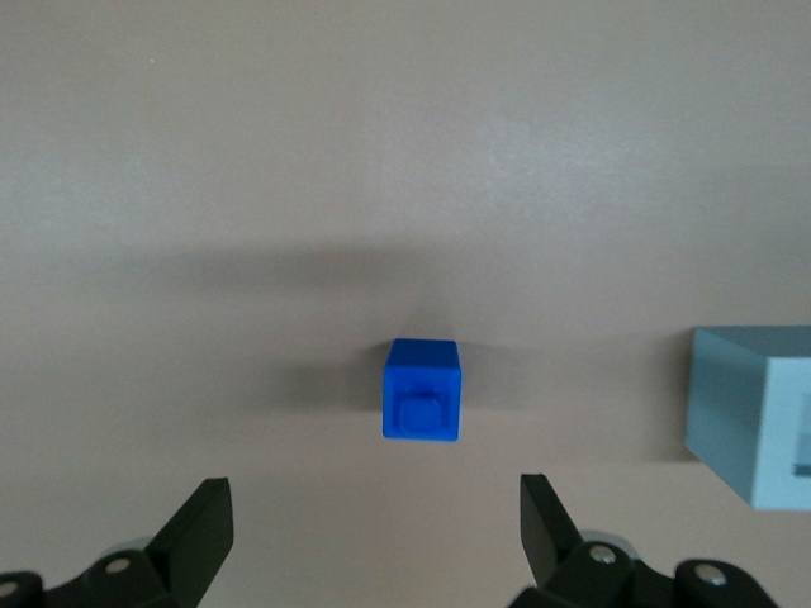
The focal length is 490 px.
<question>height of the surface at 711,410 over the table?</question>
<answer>1.3 inches</answer>
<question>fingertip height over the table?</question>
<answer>7.8 inches</answer>
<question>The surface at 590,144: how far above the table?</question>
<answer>0.0 inches</answer>
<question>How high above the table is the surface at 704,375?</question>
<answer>0.8 inches</answer>
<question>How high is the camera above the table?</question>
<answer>13.5 inches</answer>
